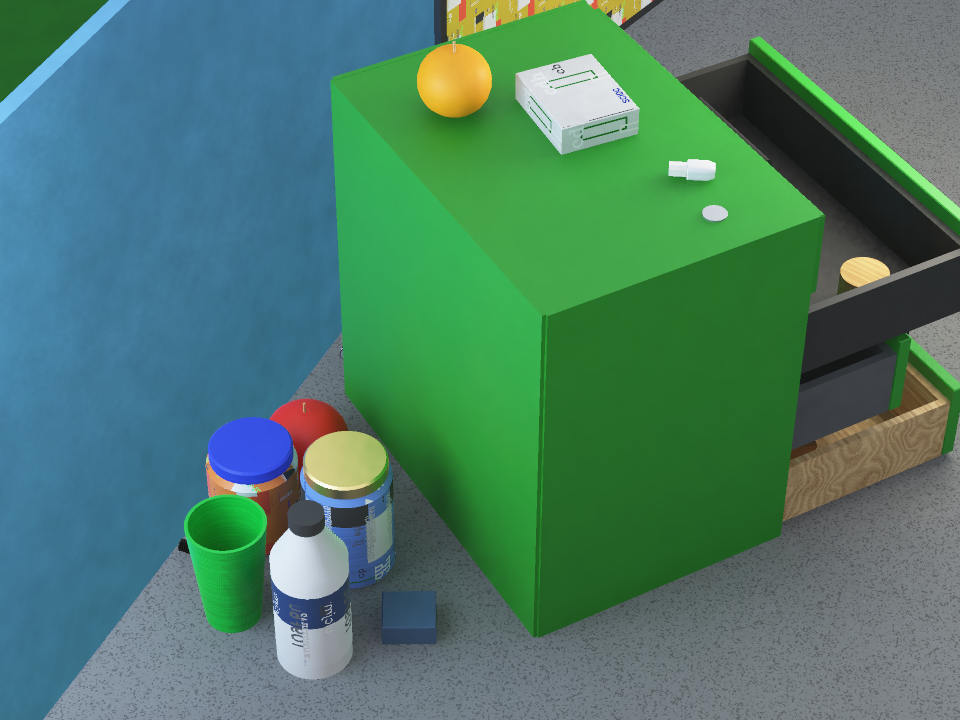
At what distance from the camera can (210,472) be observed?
81.30 inches

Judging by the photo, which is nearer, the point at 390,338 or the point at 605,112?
the point at 605,112

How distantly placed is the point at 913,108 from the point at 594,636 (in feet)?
2.887

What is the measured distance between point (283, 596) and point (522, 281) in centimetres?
34.3

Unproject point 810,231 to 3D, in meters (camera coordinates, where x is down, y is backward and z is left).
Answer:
(-0.104, -1.893, -0.266)

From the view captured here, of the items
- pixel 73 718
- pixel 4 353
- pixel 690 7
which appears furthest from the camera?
pixel 690 7

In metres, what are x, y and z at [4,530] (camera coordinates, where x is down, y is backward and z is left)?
(0.187, -2.573, 0.521)

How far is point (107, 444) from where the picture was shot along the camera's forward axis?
2.745 meters

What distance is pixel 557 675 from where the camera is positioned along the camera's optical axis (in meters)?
2.004

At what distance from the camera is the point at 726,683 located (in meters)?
1.998

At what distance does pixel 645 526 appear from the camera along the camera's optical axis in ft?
6.620

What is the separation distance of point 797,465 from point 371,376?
0.403m

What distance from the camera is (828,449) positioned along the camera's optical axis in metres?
2.109

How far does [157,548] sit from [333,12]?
71.5 cm

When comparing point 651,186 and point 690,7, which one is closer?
point 651,186

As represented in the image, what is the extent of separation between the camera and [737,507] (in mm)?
2070

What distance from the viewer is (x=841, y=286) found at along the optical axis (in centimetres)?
205.8
